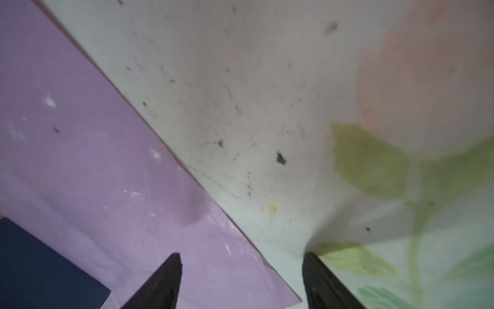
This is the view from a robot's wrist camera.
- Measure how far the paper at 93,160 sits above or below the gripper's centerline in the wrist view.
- 4.5 centimeters up
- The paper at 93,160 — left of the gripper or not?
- yes
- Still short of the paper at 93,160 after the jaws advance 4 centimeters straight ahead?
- no
